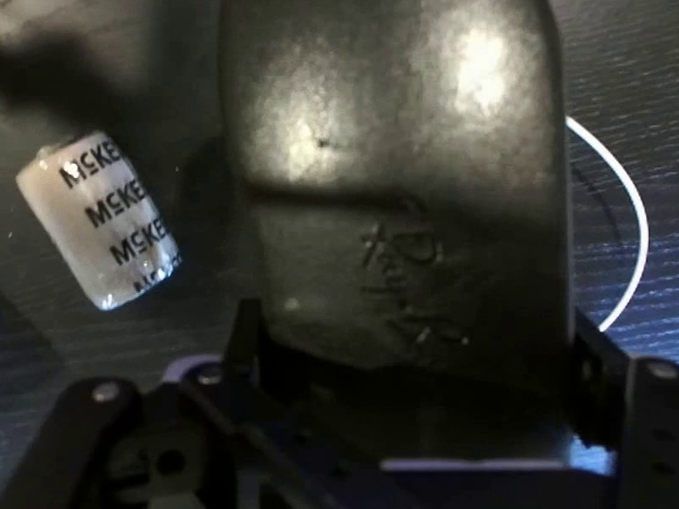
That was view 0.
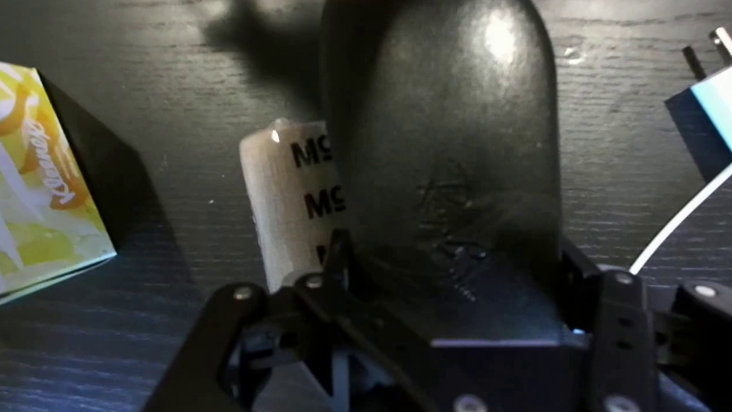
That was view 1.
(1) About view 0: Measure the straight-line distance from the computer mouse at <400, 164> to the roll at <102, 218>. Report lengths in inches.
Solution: 7.7 inches
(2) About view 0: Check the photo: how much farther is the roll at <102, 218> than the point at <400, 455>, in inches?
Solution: 5.5 inches
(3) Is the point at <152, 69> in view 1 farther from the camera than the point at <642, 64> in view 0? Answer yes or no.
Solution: no
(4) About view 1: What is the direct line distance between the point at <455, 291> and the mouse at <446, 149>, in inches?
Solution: 1.8 inches
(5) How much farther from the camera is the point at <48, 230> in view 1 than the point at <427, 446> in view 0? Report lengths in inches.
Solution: 2.1 inches
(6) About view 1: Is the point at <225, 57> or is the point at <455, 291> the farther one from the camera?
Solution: the point at <225, 57>
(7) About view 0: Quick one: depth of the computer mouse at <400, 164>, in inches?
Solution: 5.1 inches
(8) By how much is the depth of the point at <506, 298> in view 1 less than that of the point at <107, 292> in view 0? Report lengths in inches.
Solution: 6.1 inches
